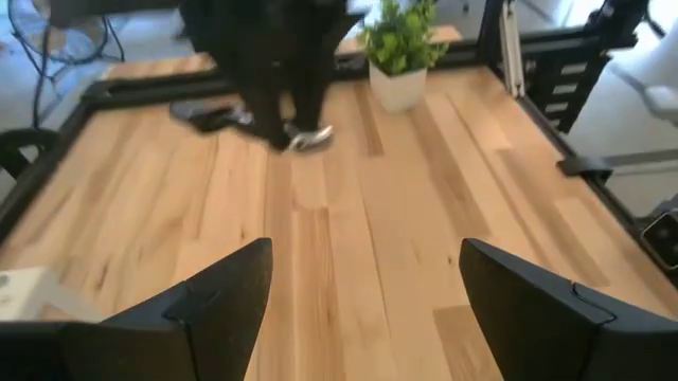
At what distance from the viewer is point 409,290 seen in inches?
13.30

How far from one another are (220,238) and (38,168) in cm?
32.3

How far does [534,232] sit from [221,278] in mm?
382

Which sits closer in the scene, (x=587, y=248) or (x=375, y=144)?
(x=587, y=248)

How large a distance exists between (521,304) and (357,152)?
0.42 metres

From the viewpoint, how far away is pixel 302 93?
203mm

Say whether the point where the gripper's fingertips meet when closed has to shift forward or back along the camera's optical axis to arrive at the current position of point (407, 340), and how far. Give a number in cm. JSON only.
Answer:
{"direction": "forward", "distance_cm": 19.6}

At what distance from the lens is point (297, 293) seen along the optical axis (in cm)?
34.4

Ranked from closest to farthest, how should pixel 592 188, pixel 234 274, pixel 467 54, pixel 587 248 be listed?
pixel 234 274 → pixel 587 248 → pixel 592 188 → pixel 467 54

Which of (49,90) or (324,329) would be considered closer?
(324,329)

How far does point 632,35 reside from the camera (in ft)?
2.00

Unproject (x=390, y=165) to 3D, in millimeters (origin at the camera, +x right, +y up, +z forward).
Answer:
(66, 38, 461)

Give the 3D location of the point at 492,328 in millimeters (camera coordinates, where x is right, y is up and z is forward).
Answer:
(39, -35, 89)

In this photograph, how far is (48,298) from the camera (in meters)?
0.22

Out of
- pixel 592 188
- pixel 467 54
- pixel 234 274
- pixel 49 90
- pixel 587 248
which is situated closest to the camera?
pixel 234 274

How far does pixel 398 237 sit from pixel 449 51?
42.6cm

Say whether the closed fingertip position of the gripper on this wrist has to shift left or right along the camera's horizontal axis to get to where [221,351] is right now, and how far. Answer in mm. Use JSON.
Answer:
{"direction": "left", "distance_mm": 35}

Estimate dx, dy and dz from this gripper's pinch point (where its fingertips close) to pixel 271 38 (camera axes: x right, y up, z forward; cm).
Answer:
(-4.3, 9.2, 5.0)

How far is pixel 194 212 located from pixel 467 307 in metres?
0.33

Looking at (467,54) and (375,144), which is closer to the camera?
(375,144)

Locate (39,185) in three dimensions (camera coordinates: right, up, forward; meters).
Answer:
(-0.426, 0.012, 0.480)

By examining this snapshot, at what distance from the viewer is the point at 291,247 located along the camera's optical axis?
1.256ft

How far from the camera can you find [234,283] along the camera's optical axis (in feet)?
0.24

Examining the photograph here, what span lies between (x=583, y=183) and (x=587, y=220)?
0.06 meters

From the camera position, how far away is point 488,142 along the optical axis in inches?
18.94

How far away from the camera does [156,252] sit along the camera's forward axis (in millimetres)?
391

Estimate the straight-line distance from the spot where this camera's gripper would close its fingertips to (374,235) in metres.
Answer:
0.28
